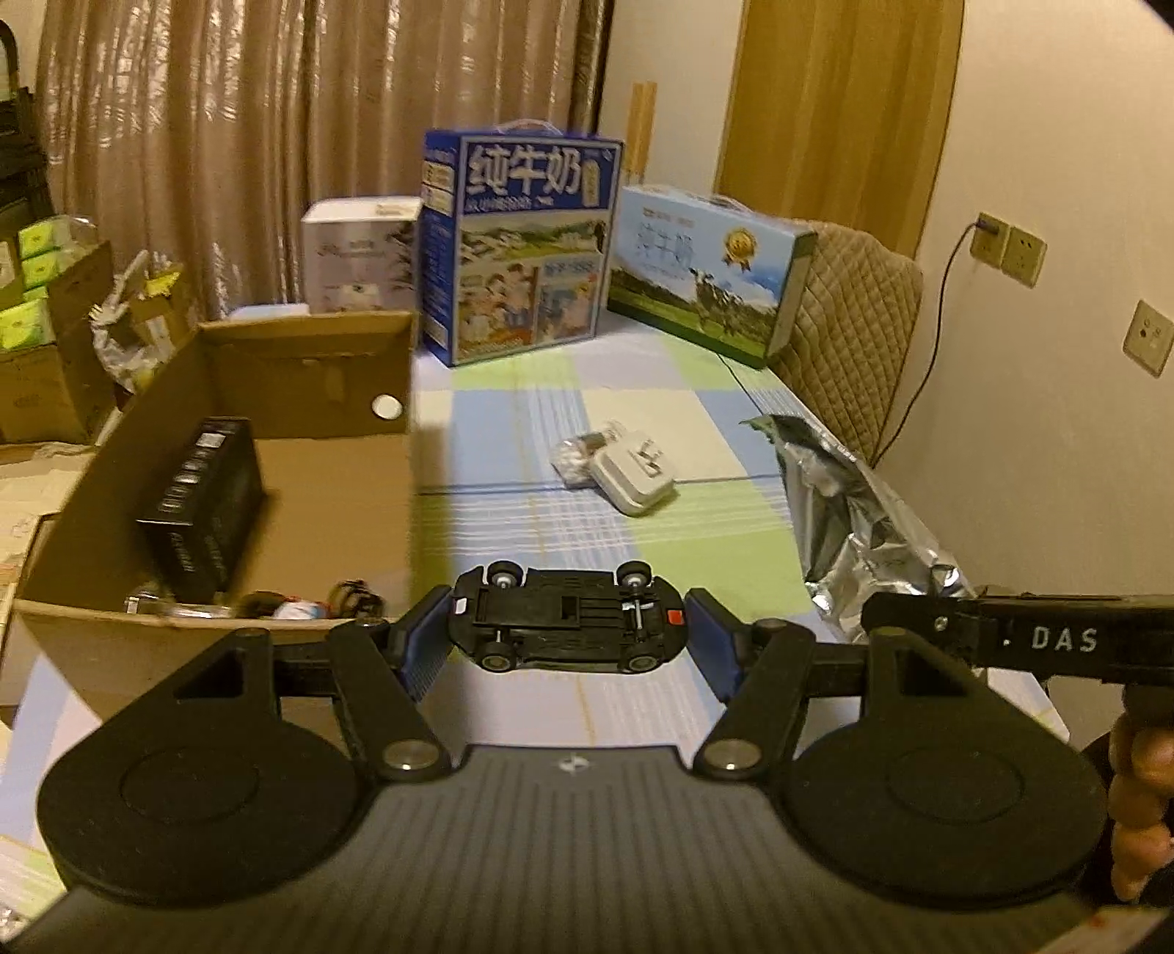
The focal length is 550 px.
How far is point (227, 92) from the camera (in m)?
1.055
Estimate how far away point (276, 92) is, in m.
1.095
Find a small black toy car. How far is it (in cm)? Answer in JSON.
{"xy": [580, 621], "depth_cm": 12.5}
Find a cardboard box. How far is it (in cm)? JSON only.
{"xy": [307, 382], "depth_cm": 45.7}
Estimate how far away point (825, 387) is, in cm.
98.1
